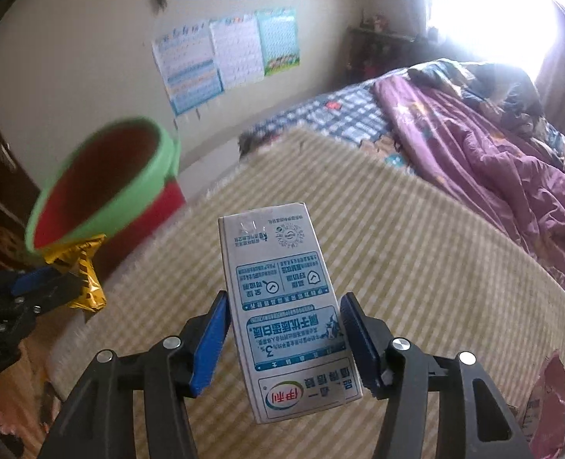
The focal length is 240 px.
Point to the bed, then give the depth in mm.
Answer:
[421,257], 180 mm

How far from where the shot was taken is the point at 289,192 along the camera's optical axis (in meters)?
0.234

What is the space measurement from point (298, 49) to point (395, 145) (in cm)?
149.0

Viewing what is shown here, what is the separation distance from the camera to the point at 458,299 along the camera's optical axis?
0.505 feet

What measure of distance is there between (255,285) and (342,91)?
4.260ft

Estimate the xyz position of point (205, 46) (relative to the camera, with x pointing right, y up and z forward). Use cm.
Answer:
(-49.4, 117.4, 114.2)

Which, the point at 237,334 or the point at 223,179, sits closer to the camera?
the point at 237,334

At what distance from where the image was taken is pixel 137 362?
6.1cm

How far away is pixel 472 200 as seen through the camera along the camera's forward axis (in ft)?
1.885

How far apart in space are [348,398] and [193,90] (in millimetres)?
1690

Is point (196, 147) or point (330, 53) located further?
point (330, 53)

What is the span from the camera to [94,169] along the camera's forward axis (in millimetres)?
295

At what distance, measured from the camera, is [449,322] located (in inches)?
5.68

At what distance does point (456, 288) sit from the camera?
16.0cm

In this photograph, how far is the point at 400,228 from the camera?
199 mm

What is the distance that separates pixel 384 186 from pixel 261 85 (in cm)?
182.3

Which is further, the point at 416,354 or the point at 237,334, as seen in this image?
the point at 237,334

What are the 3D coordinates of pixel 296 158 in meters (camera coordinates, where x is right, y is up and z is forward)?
(0.016, 0.081, 0.265)
